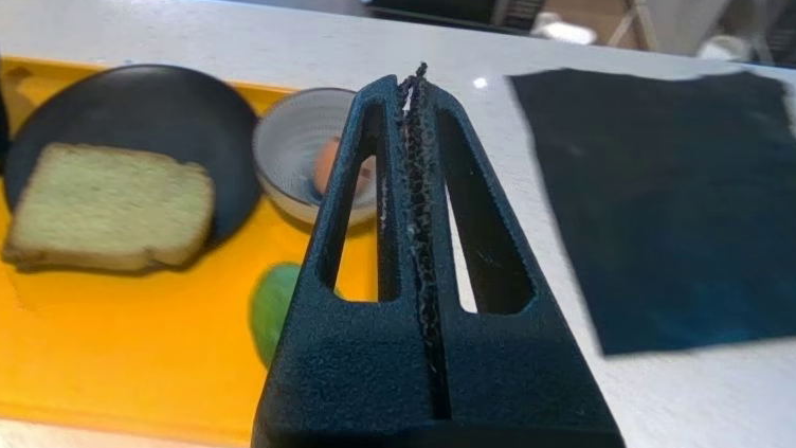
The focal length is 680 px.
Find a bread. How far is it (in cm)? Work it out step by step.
Position in the image: (115, 209)
Opposite edges: (17, 206), (213, 210)
Apparent span = sqrt((213 - 17)**2 + (210 - 206)**2) = 196 px
True span ~ 13.6 cm
Depth = focal length * true span / apparent span = 680 * 13.6 / 196 = 47.2 cm
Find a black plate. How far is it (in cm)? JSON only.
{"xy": [152, 108], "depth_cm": 57.4}
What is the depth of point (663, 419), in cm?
45.3
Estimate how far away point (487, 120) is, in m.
0.615
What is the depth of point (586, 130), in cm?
61.4
